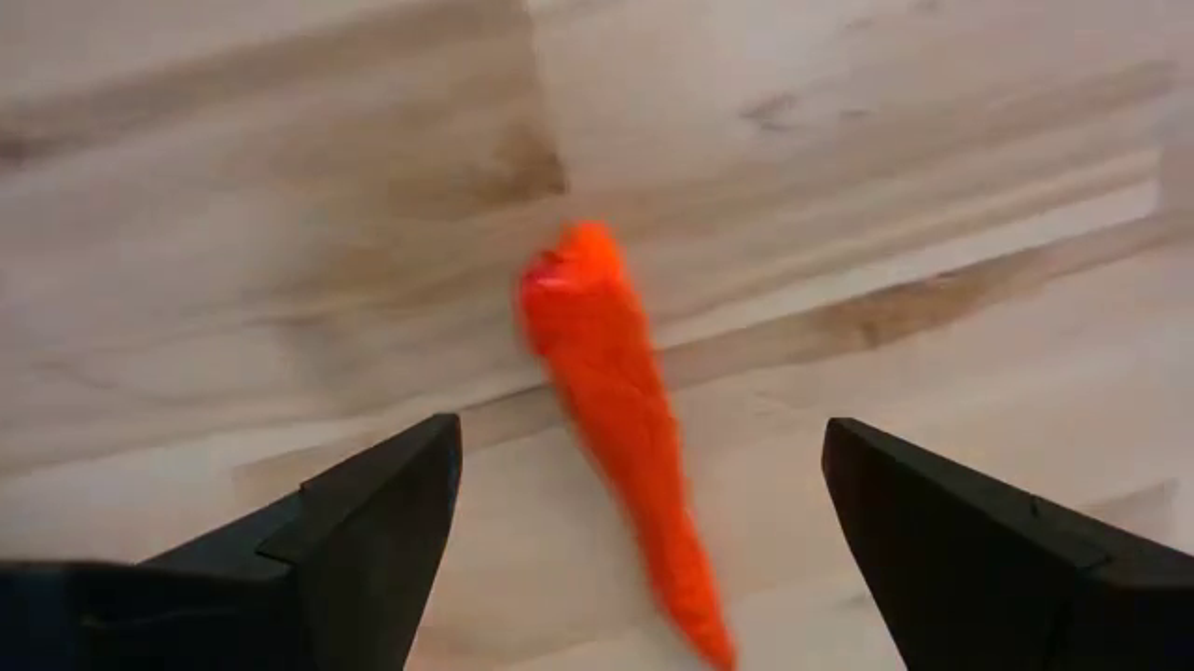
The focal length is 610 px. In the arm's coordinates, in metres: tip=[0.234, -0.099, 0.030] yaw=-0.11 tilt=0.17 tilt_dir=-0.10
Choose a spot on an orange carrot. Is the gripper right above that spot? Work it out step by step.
Orange carrot: pixel (583, 314)
Where the gripper would land: (617, 365)
Error right in the image ≈ -0.008 m
Error up in the image ≈ 0.013 m
Image right, in the arm's axes = (cos(yaw), sin(yaw)) = (cos(-0.11), sin(-0.11)) = (0.994, -0.110)
Image up, in the arm's axes = (-sin(yaw), cos(yaw)) = (0.110, 0.994)
Move = error right · image right + error up · image up = -0.008 · (0.994, -0.110) + 0.013 · (0.110, 0.994) = (-0.007, 0.014) m
Goal = tip + move = (0.234, -0.099) + (-0.007, 0.014) = (0.227, -0.085) m
Distance to move = √((-0.007)² + 0.014²) = 0.016 m
Lined up (within 0.02 m)? 0.016 < 0.02, so yes
